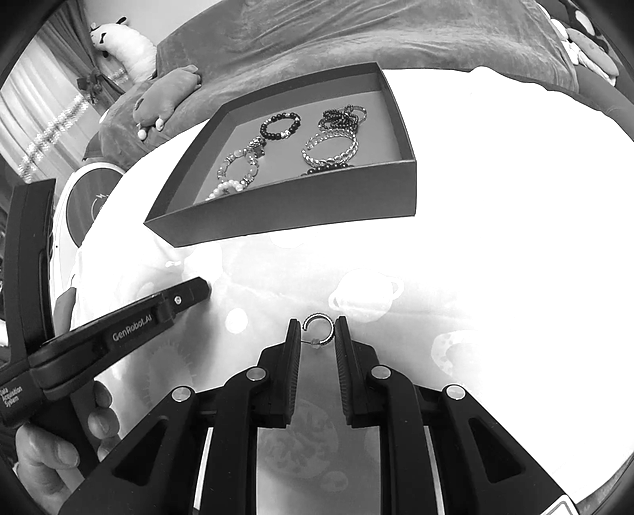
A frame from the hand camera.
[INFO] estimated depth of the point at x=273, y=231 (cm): 19.5
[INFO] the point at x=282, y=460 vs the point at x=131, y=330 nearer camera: point at x=131, y=330
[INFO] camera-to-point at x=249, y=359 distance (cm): 15.0
